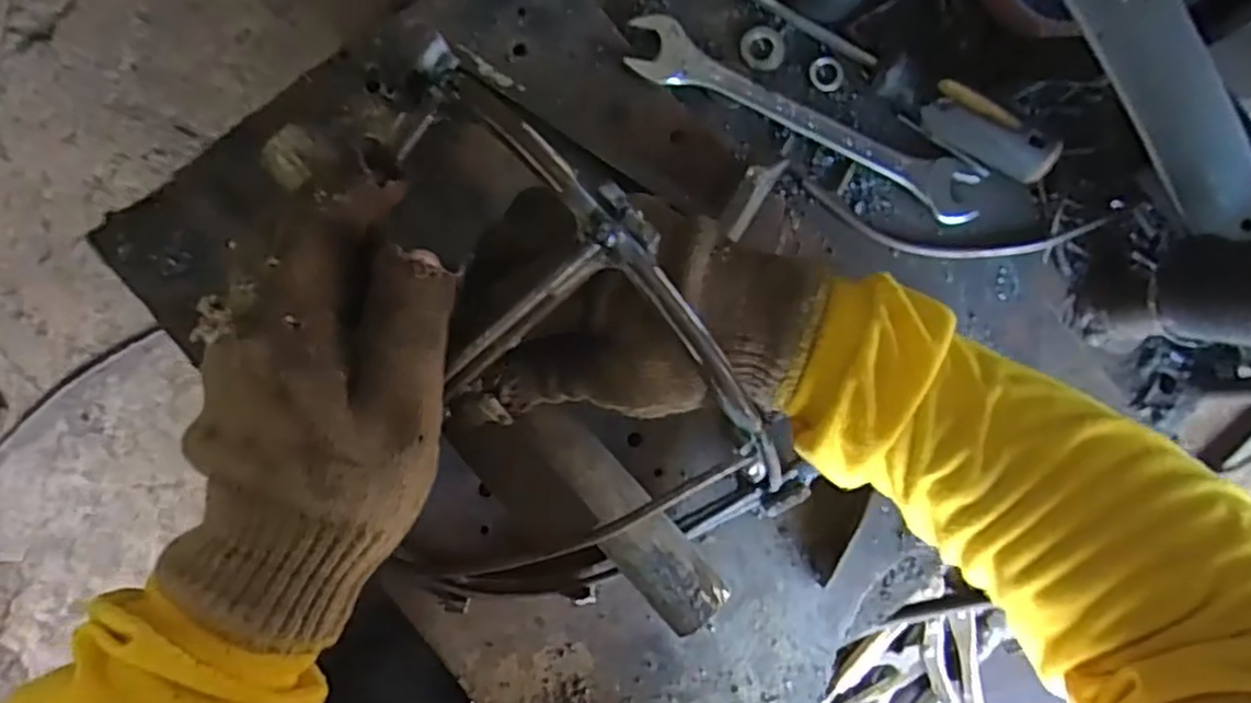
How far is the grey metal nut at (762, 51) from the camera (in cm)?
42.3
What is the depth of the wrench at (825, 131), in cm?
41.1
